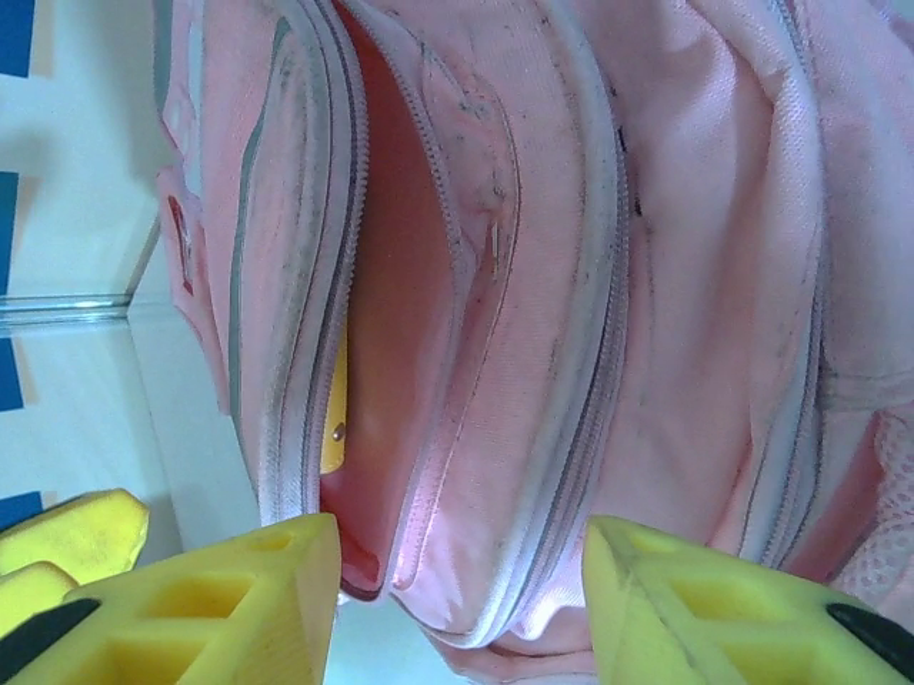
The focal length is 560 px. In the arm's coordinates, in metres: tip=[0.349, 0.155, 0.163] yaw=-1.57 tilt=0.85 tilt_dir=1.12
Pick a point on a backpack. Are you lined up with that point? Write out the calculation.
Backpack: pixel (594, 239)
Going straight down, the gripper lands at: (656, 452)
Gap right in the picture ≈ -0.004 m
Gap up in the picture ≈ 0.052 m
Picture right, in the arm's axes = (cos(yaw), sin(yaw)) = (cos(-1.57), sin(-1.57)) = (0.001, -1.000)
Picture up, in the arm's axes = (-sin(yaw), cos(yaw)) = (1.000, 0.001)
Move = gap right * picture right + gap up * picture up = -0.004 * (0.001, -1.000) + 0.052 * (1.000, 0.001) = (0.052, 0.004) m
Target = tip + move = (0.349, 0.155) + (0.052, 0.004) = (0.401, 0.159) m
Length of the move = sqrt(0.052^2 + 0.004^2) = 0.052 m
Lined up (within 0.02 m)? 0.052 >= 0.02, so no
